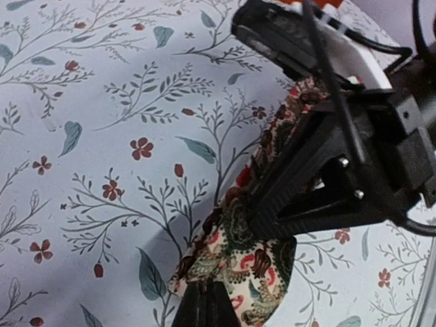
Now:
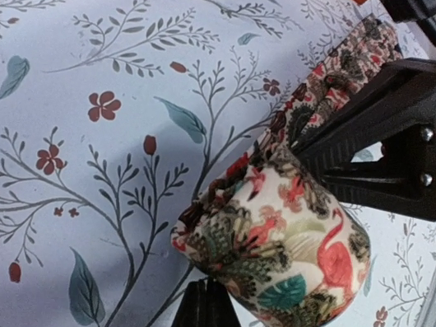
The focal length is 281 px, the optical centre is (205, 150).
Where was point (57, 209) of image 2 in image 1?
[123, 222]
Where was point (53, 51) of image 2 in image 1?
[96, 114]
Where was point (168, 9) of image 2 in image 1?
[171, 67]
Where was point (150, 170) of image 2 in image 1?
[182, 187]
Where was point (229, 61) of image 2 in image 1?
[223, 99]
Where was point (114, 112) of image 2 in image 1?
[150, 151]
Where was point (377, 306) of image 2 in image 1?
[378, 269]
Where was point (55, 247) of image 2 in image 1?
[125, 248]
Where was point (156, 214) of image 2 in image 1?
[191, 216]
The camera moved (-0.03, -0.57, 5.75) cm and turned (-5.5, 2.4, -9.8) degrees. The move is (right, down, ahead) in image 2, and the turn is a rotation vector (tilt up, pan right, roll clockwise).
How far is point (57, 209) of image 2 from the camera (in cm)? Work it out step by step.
Match in image 1: (123, 222)
Lens distortion: too large to triangulate
Depth ≈ 10.3 cm
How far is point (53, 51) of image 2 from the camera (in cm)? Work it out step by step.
Match in image 1: (96, 114)
Lens distortion: too large to triangulate
Depth ≈ 12.4 cm
